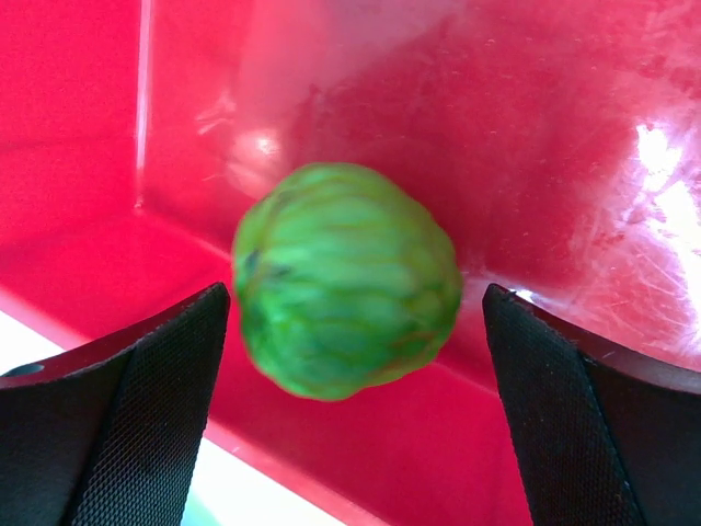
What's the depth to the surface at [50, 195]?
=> approx. 6.7 inches
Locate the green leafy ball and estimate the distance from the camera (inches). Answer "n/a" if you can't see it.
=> [345, 279], 4.6 inches
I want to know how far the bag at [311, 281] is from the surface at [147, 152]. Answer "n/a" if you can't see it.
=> n/a
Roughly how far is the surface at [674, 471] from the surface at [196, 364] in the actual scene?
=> approx. 4.3 inches
